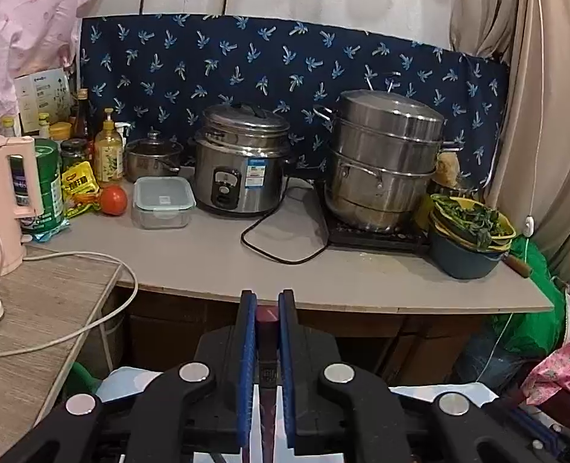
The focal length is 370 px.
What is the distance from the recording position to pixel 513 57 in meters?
0.96

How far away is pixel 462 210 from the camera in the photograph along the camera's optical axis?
0.84 metres

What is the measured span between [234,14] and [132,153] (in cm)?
56.4

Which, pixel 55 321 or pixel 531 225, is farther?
pixel 531 225

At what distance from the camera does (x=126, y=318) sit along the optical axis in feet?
2.92

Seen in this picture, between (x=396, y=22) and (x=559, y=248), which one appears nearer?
(x=396, y=22)

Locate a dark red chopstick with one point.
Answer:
(266, 422)

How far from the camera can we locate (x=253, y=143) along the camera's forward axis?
0.89 metres

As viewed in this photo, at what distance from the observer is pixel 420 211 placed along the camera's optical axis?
0.96 metres

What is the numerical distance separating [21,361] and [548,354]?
4.442 feet

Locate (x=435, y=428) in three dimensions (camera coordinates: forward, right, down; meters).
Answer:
(0.065, 0.032, 0.042)

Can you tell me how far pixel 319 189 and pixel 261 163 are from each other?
0.932 ft

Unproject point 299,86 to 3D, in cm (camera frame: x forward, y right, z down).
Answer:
(108.3, 4.8, -44.6)

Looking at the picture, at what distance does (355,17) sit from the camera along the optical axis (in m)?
1.08

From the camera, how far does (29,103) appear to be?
80.9 cm

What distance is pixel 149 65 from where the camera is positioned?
40.65 inches

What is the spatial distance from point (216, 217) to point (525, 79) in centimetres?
106.4

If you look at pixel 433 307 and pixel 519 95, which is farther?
pixel 519 95
